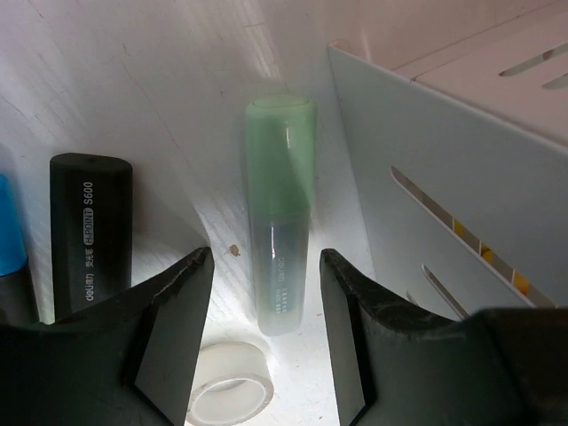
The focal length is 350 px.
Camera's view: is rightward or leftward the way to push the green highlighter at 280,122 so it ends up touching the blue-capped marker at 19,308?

leftward

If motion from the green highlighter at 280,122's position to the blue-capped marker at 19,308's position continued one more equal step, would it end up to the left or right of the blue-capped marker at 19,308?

left

